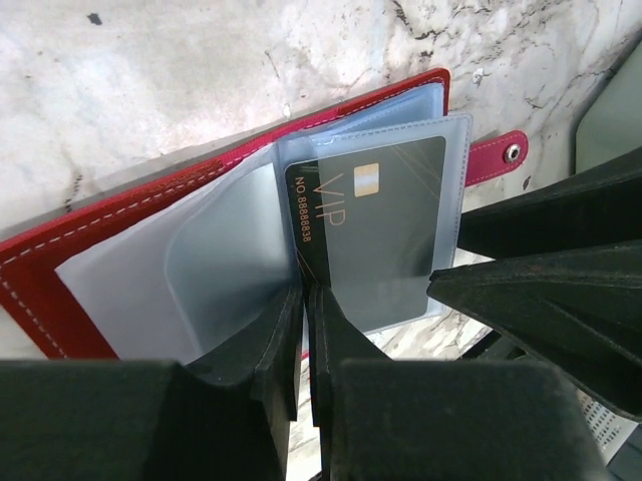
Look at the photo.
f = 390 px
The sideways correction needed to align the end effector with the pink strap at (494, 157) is 91 millimetres to the right.
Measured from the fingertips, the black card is 40 millimetres away.
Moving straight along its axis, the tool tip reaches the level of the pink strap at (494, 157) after 76 millimetres.
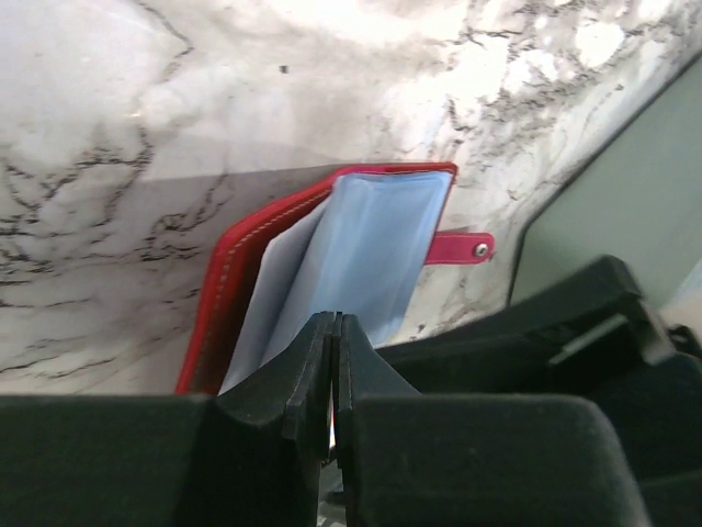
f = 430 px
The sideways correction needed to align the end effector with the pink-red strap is 65 millimetres to the right.
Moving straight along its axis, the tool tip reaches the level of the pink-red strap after 93 millimetres.
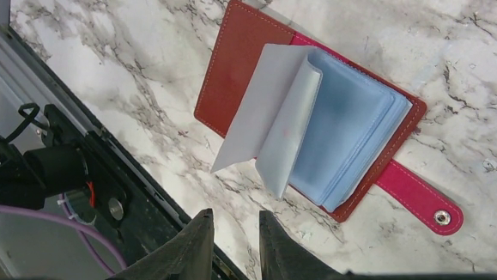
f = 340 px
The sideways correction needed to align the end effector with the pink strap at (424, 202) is 118 millimetres to the right.
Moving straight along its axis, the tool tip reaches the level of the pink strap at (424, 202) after 41 millimetres.
